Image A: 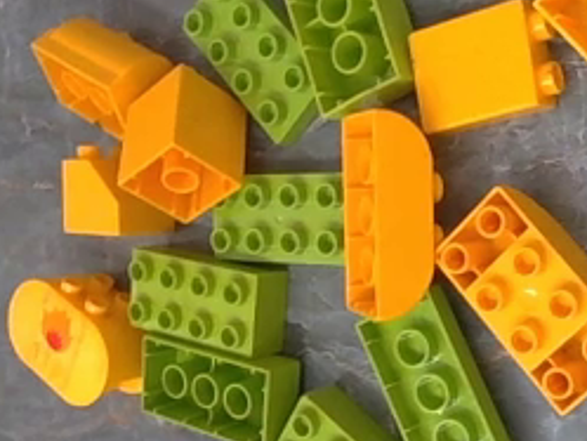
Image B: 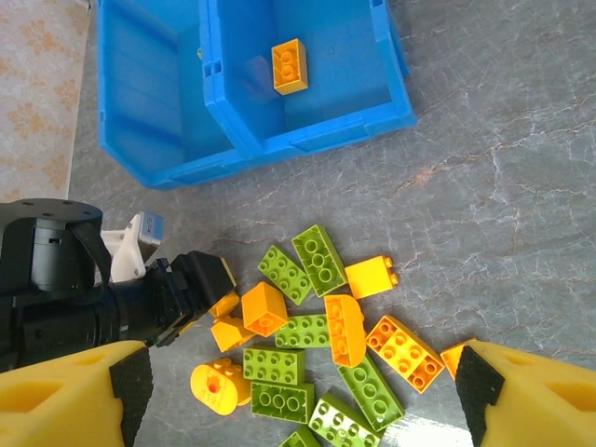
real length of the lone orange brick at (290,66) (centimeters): 5.4
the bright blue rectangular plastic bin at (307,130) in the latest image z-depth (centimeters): 33.4
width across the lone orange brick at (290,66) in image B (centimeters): 3.5
